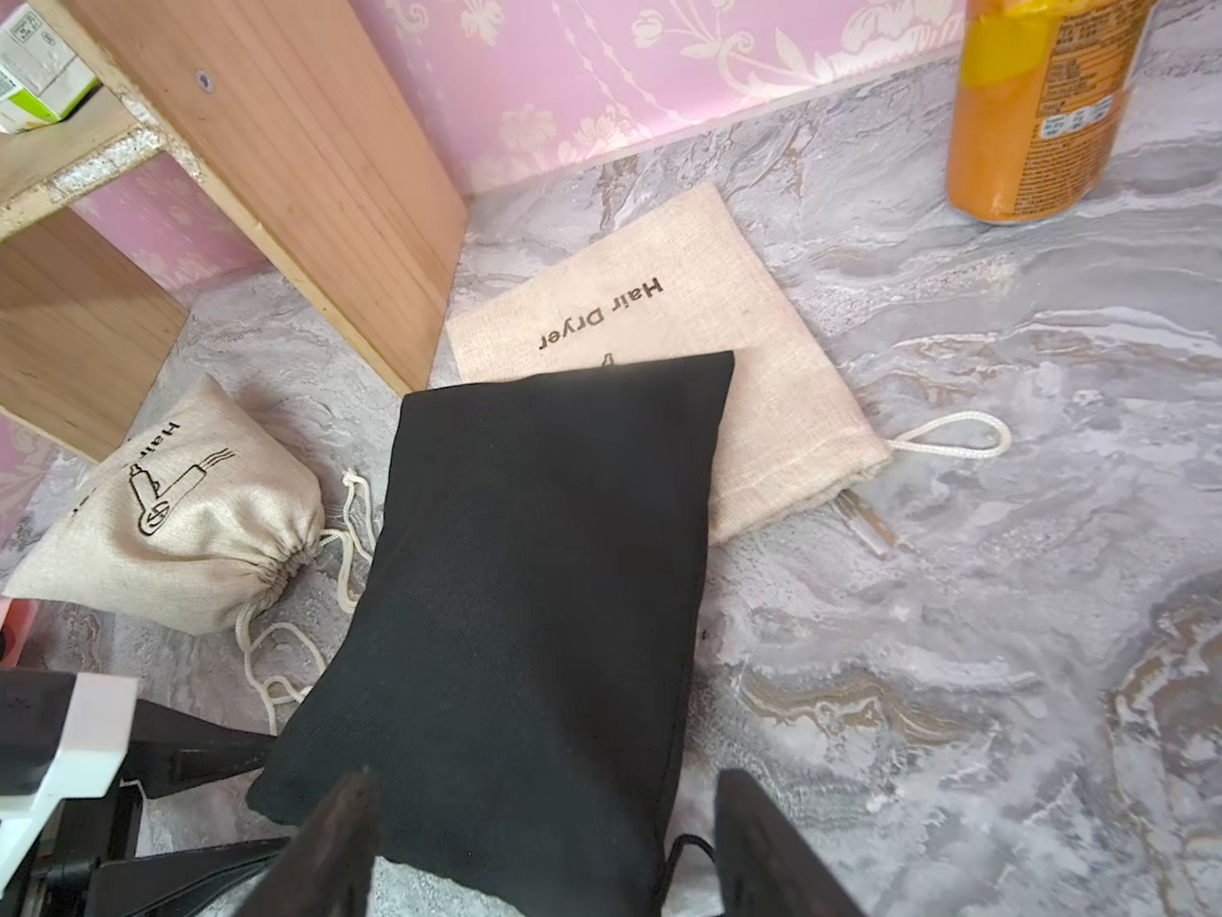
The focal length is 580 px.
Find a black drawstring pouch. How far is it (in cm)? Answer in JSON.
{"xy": [503, 687], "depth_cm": 22.1}
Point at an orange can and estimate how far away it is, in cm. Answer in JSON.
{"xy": [1057, 20], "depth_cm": 22.3}
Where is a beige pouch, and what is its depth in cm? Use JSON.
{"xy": [670, 291], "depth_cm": 37.7}
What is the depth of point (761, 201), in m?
0.385
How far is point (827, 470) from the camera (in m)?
0.278
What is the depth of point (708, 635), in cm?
26.8
